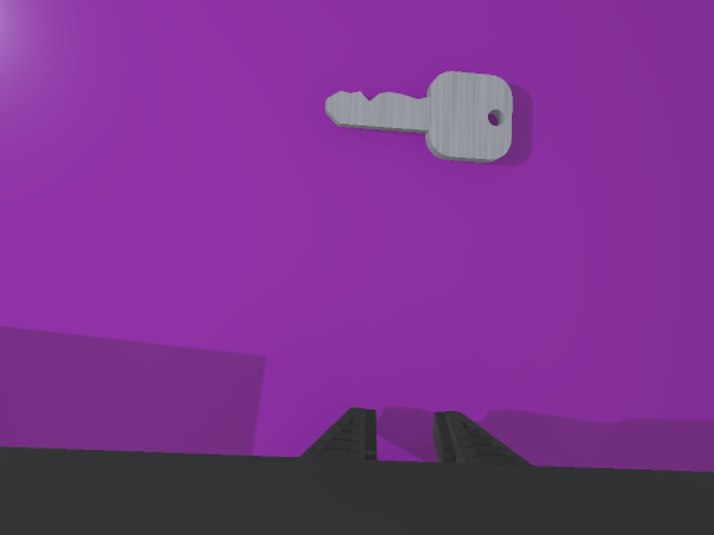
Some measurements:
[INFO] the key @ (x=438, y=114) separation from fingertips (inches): 3
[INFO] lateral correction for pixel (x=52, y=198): left
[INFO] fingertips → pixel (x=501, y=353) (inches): 1
